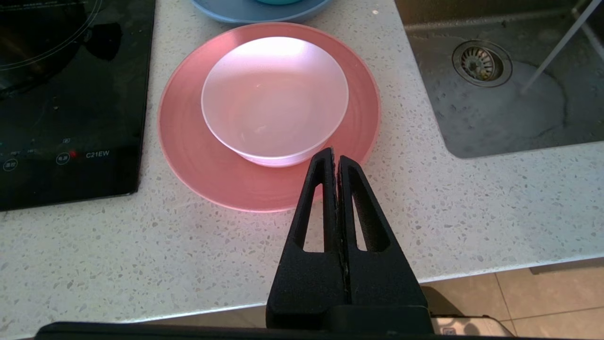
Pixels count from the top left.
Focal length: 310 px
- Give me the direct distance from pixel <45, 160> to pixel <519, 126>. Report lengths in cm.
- 45.8 cm
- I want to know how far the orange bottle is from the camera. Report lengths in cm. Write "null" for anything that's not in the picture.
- null
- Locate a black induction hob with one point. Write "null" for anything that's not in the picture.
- <71, 118>
